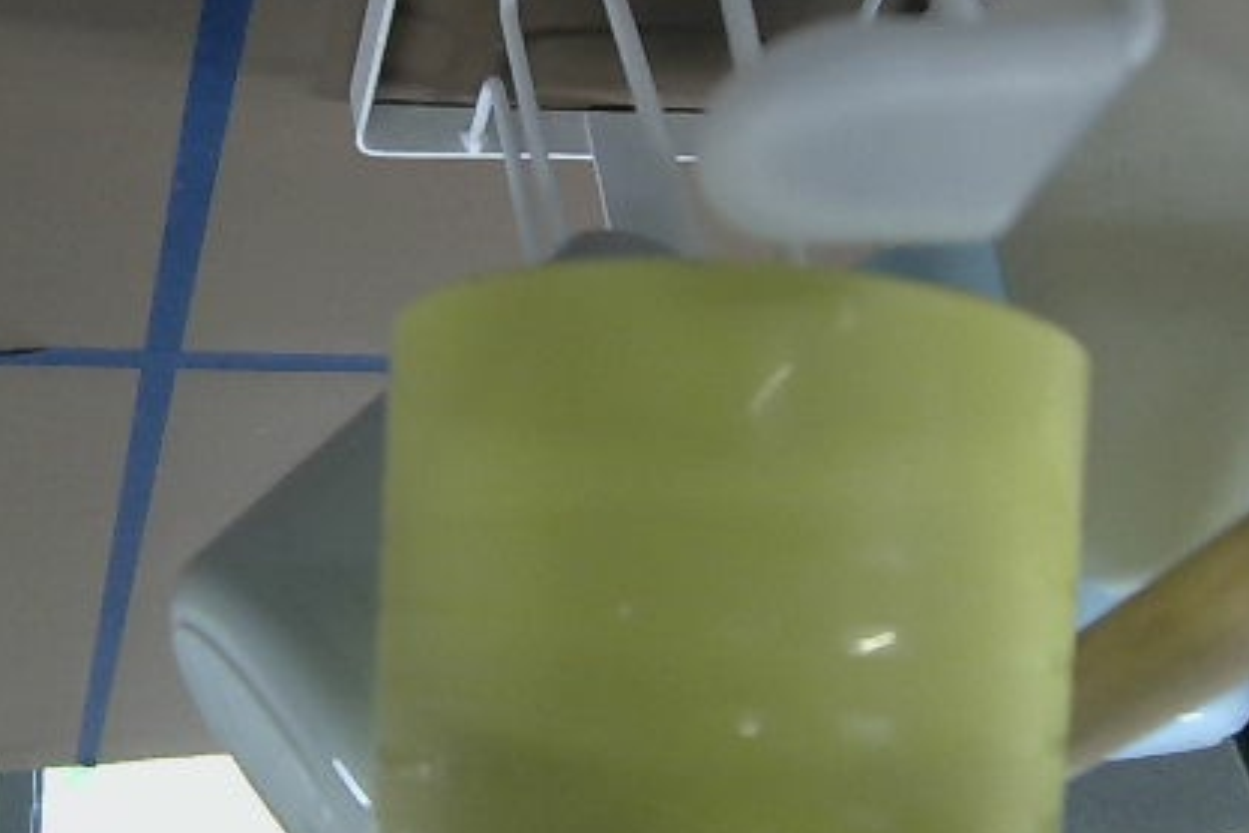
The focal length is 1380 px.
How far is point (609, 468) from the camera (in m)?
0.10
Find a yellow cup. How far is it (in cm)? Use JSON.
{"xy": [729, 570], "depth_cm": 9.9}
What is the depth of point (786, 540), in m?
0.10
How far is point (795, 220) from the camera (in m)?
0.09
